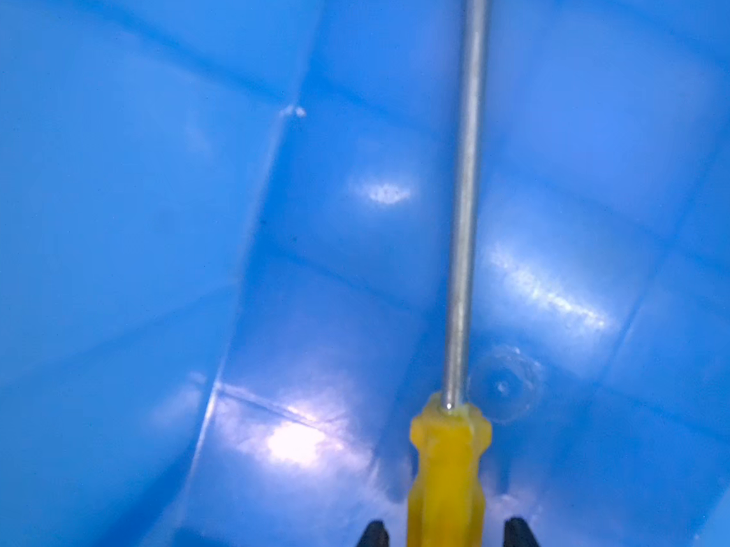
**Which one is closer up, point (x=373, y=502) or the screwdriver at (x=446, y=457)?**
The screwdriver at (x=446, y=457) is nearer the lens.

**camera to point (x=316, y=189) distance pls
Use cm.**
Around 9.5 cm.

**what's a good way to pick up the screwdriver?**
grip it firmly around the handle rather than the thin shaft.

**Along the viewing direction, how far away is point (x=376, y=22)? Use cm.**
It's roughly 8.6 cm from the lens.

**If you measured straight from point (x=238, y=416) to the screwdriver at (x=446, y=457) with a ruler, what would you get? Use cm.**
~5.4 cm

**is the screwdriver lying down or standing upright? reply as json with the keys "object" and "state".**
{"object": "screwdriver", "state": "lying down"}

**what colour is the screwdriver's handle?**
the handle is yellow.

